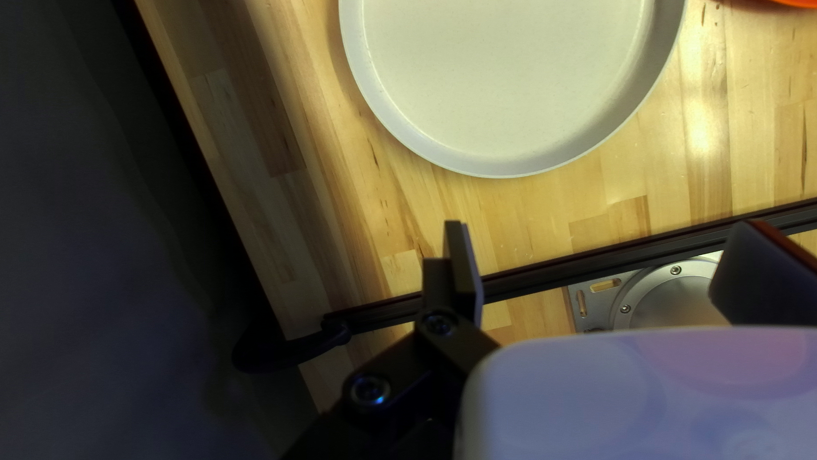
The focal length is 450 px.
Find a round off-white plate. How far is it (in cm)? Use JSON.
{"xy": [503, 82], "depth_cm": 36.1}
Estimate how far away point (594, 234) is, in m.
0.409
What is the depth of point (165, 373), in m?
0.412
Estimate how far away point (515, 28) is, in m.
0.347
